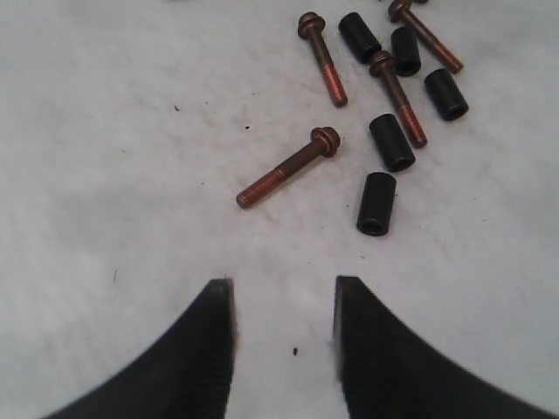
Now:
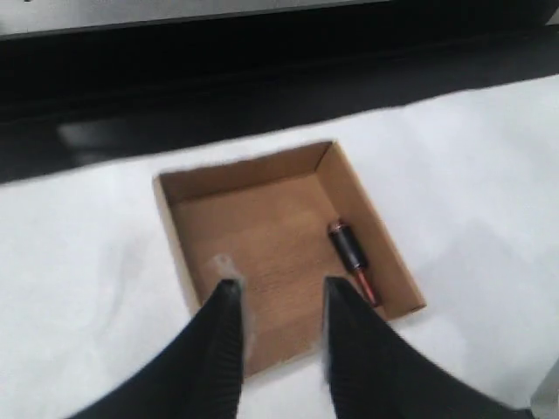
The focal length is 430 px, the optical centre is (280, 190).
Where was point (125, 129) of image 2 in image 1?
out of view
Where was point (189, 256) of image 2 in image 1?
out of view
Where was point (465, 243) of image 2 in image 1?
out of view
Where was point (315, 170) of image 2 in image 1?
out of view
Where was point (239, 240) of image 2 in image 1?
out of view
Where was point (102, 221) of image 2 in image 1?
out of view
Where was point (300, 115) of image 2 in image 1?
out of view
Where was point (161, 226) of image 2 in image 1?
out of view
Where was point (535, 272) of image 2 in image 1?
out of view
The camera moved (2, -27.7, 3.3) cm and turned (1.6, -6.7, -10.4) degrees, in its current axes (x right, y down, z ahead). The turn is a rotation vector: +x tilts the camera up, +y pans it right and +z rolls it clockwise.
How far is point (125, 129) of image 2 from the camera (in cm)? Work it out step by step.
Match in image 1: out of view, so can't triangulate
Depth by eye: about 39.4 cm
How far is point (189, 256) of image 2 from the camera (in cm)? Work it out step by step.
Match in image 1: out of view, so can't triangulate
Depth by eye: about 34.2 cm
